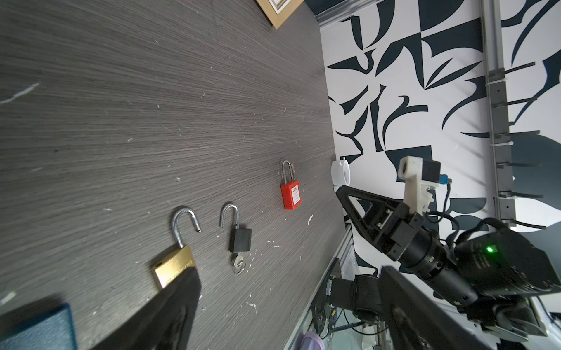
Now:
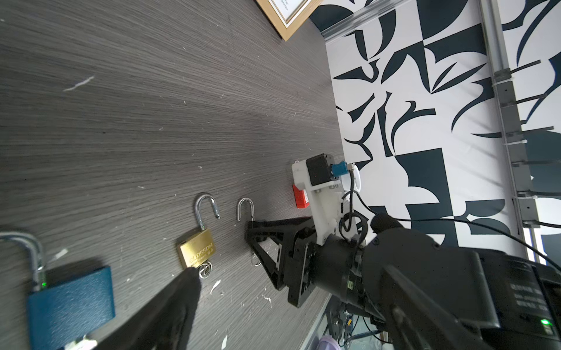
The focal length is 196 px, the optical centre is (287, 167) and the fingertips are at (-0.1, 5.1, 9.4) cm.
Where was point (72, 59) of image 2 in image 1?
[9, 62]
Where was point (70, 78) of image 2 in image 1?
[7, 87]
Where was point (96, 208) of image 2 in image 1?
[50, 240]
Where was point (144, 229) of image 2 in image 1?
[111, 256]
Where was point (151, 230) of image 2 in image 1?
[120, 256]
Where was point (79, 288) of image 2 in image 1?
[31, 337]
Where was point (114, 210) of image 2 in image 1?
[74, 239]
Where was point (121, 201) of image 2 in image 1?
[82, 228]
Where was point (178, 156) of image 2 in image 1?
[152, 169]
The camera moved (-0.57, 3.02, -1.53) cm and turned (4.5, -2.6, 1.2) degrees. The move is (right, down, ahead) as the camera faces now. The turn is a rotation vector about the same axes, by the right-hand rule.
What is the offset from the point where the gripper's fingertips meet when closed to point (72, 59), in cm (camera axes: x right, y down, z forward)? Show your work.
Same point in image 1: (9, 62)
Lens distortion: small
Without the rotation = (9, 62) rotated by (-4.5, 2.6, -1.2) degrees = (41, 92)
Shift in y = 92 − 59 = 33 px
Pixels from centre = 92 − 167 = -75 px
Depth = (focal length × move down − pixels from centre × move ahead) ÷ shift = (196 × 3.02 − (-75) × (-1.53)) ÷ 33 = (591.92 − 114.75) ÷ 33 = 477.17 ÷ 33 = 14.5 cm
Right of the camera ≈ -15.9 cm
Down from the camera ≈ -7.5 cm
From the fingertips = (right, down, depth) − fingertips = (-15.9, -7.5, 14.5) − (-0.1, 5.1, 9.4) = (-15.8, -12.6, 5.1) cm
Between the fingers? no
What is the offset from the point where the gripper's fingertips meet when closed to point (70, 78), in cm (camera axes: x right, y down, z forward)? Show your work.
Same point in image 1: (7, 87)
Lens distortion: small
Without the rotation = (7, 87) rotated by (-4.5, 2.6, -1.2) degrees = (38, 114)
Shift in y = 114 − 78 = 36 px
Pixels from centre = 114 − 167 = -53 px
Depth = (focal length × move down − pixels from centre × move ahead) ÷ shift = (196 × 3.02 − (-53) × (-1.53)) ÷ 36 = (591.92 − 81.09) ÷ 36 = 510.83 ÷ 36 = 14.2 cm
Right of the camera ≈ -15.8 cm
Down from the camera ≈ -6.0 cm
From the fingertips = (right, down, depth) − fingertips = (-15.8, -6.0, 14.2) − (-0.1, 5.1, 9.4) = (-15.7, -11.1, 4.8) cm
Between the fingers? no
